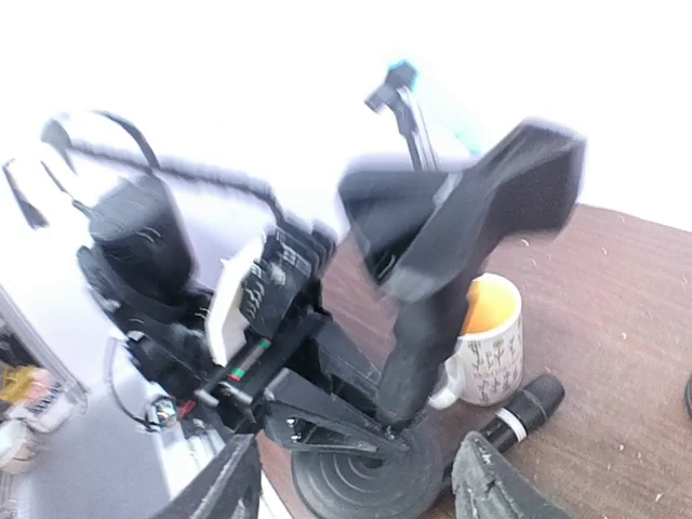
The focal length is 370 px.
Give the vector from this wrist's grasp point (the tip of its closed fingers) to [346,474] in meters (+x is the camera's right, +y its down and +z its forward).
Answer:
(-0.005, 0.090, 0.123)

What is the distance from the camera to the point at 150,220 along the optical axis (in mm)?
173

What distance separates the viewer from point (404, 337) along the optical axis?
4.92 inches

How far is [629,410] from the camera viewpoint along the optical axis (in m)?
0.283

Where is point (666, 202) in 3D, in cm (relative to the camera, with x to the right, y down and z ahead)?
(56.0, -9.6, 47.9)

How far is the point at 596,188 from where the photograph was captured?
59.7 cm

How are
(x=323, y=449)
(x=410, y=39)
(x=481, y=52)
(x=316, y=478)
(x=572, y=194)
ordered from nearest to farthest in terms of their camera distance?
1. (x=572, y=194)
2. (x=323, y=449)
3. (x=316, y=478)
4. (x=481, y=52)
5. (x=410, y=39)

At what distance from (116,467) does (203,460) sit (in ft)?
0.587

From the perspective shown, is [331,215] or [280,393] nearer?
[280,393]

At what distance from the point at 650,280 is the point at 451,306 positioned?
0.498 m

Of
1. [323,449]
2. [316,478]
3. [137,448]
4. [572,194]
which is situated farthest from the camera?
[137,448]

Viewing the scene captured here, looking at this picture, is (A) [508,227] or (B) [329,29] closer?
(A) [508,227]

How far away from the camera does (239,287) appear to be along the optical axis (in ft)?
0.495

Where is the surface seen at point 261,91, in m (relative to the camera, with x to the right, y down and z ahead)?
(-0.181, -0.332, 0.671)

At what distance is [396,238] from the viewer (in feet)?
0.323

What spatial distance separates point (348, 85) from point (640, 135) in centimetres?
61.8

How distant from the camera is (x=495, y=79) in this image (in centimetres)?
66.2

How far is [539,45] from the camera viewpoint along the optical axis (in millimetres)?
541

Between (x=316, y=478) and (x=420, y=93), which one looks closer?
(x=316, y=478)

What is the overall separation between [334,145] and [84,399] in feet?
2.552

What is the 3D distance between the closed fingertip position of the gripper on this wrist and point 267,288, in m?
0.073

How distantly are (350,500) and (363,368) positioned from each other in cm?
9.9

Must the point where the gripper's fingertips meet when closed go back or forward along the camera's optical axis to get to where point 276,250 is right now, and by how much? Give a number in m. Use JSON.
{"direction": "forward", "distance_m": 0.043}

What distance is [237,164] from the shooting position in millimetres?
685

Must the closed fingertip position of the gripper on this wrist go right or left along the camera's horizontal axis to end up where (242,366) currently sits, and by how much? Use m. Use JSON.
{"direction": "left", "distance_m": 0.057}

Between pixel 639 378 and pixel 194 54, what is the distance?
84.6cm

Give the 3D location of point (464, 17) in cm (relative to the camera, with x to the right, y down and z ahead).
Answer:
(23.5, -49.9, 62.9)
